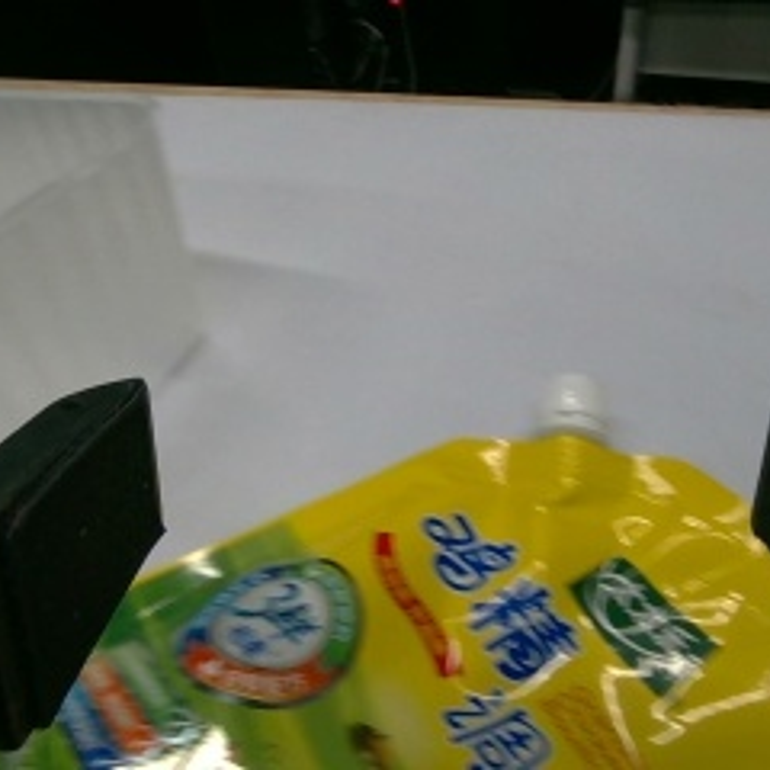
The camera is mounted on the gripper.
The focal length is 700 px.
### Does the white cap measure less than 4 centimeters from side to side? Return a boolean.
true

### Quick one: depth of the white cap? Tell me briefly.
Somewhere near 20.6 centimeters.

